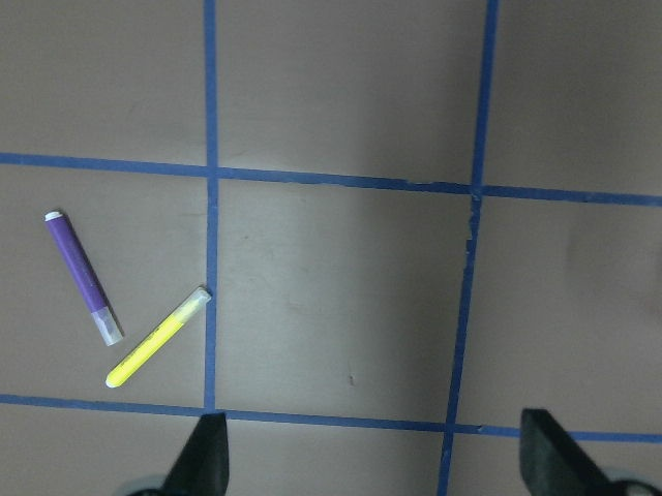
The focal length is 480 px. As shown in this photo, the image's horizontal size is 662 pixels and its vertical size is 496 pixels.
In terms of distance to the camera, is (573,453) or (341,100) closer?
(573,453)

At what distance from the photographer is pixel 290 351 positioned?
0.467 metres

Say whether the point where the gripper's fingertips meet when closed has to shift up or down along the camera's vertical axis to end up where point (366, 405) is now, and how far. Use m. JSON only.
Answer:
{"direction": "down", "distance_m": 0.098}

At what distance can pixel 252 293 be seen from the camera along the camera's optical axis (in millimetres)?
455

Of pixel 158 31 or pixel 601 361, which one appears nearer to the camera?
pixel 158 31

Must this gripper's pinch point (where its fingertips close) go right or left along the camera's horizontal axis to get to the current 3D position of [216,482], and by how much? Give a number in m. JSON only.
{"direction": "left", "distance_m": 0.044}

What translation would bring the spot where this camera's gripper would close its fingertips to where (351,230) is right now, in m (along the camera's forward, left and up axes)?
(0.284, -0.004, 0.075)

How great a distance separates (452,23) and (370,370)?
0.326m

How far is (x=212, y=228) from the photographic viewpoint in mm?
441

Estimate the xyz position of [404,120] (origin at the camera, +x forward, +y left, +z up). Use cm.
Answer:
(42.6, -6.3, 11.5)

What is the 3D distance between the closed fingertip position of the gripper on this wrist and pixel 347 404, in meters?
0.332

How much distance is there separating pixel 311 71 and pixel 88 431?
41.2 centimetres

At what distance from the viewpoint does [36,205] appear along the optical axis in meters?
0.435

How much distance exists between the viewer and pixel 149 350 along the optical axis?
45.4cm

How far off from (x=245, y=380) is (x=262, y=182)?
195mm

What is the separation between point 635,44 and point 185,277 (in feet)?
1.483

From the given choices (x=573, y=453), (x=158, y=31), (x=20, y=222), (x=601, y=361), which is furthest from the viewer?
(x=601, y=361)

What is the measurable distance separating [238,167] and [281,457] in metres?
0.293

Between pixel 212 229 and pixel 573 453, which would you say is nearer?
pixel 573 453

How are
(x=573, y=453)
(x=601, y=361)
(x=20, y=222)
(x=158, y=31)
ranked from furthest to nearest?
(x=601, y=361), (x=20, y=222), (x=158, y=31), (x=573, y=453)

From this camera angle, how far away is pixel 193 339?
1.518 ft

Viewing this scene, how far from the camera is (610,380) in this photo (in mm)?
476

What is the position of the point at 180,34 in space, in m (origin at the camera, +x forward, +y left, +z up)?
(0.409, 0.131, 0.184)

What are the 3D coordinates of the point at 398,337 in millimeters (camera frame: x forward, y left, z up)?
(465, -63, -85)

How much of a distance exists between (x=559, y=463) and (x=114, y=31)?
44.7 centimetres

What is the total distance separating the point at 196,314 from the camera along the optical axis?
457 mm

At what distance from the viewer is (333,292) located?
1.495ft
